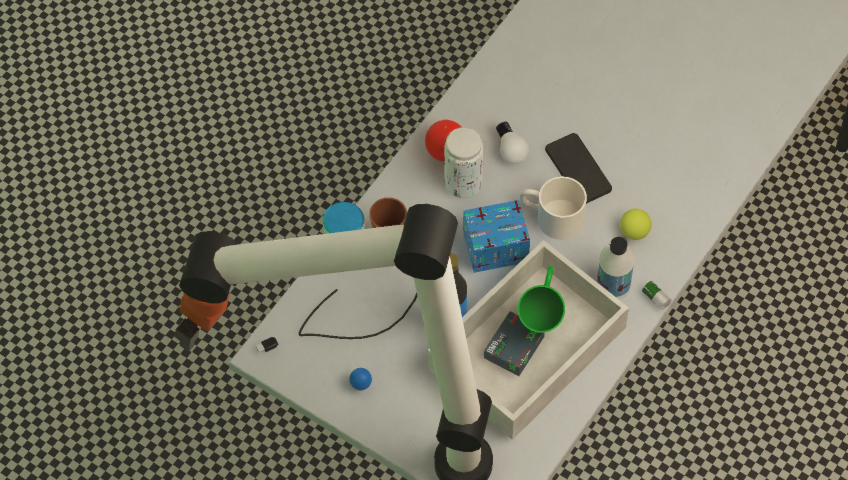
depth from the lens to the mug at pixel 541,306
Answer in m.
around 4.11 m

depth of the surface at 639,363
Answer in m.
around 5.08 m

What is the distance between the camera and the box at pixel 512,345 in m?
around 4.10 m

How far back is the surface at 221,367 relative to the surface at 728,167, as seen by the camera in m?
around 0.77 m

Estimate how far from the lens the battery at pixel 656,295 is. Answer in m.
around 4.16 m

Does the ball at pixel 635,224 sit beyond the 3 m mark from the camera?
yes

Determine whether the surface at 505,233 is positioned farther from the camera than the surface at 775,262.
no

